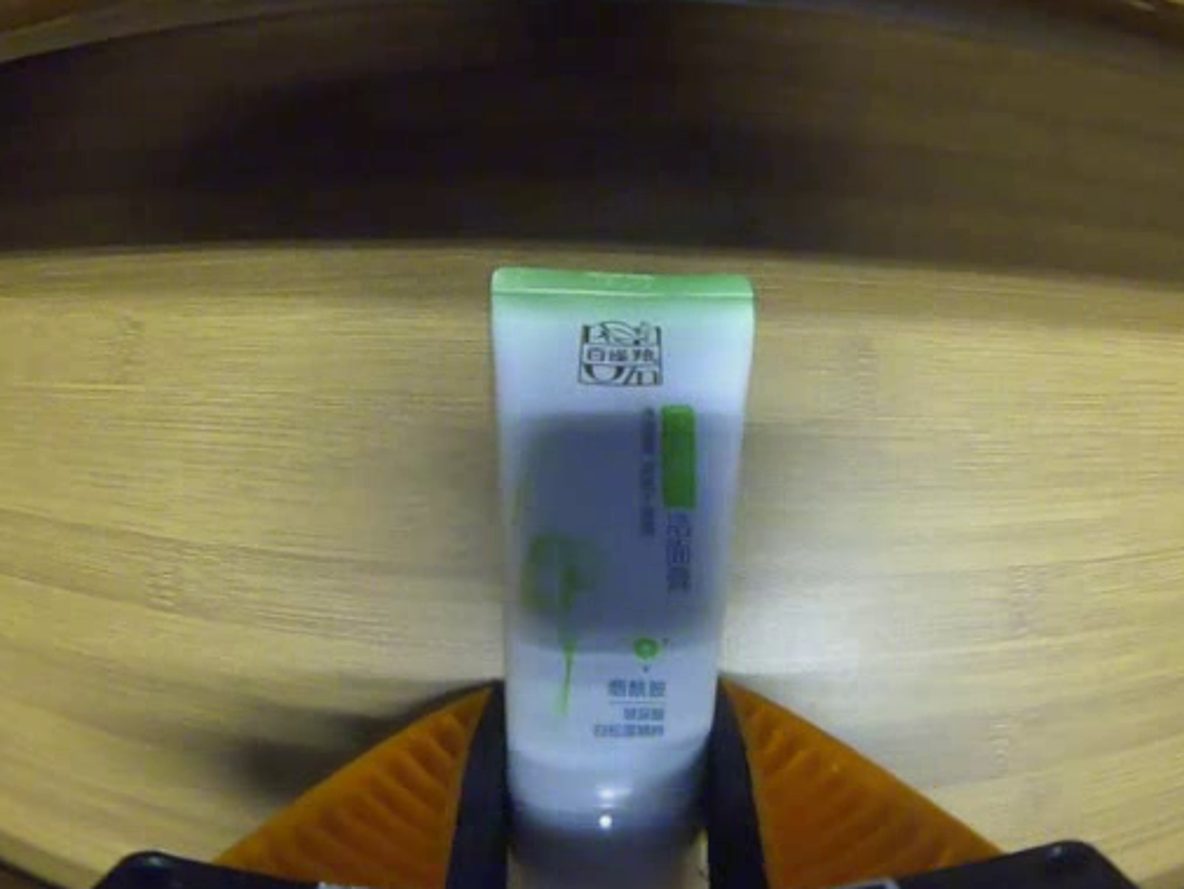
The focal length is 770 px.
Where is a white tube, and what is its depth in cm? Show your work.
Location: (622, 524)
Opposite edges: (512, 596), (725, 596)
Span in pixels = 725 - 512 = 213 px
Physical span ≈ 3.3 cm
Distance = focal length * physical span / span in pixels = 770 * 3.3 / 213 = 11.9 cm
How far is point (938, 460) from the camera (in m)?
0.153
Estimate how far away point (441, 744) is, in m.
0.117
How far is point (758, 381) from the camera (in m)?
0.157
